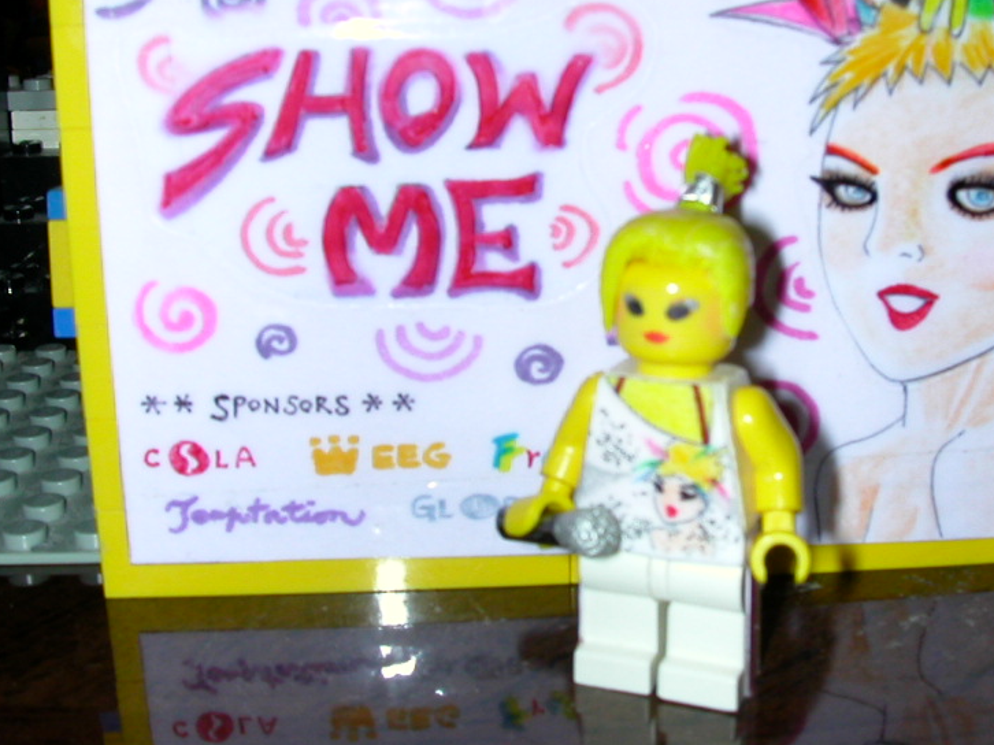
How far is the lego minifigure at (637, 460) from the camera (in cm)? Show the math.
Opposite edges: (749, 236), (576, 683)
Real span ≈ 4.2 cm
Span in pixels = √((749 − 576)² + (683 − 236)²) = 479 px
Focal length ≈ 1500 px
Depth = focal length × real span ÷ span in pixels = 1500 × 4.2 ÷ 479 = 13.2 cm
